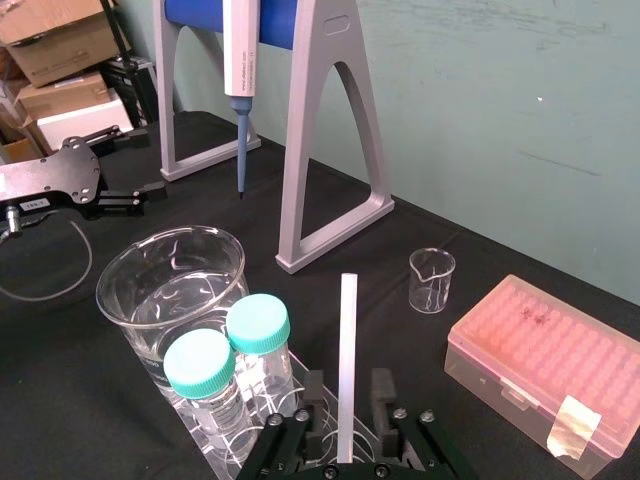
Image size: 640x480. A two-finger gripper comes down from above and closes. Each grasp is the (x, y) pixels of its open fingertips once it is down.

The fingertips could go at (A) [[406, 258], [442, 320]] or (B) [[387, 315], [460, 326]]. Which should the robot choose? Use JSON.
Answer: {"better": "A", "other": "misses"}

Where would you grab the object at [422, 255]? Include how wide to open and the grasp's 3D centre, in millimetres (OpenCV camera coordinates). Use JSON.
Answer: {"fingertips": [[396, 281], [462, 292]], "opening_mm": 60, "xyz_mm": [96, 37, 362]}

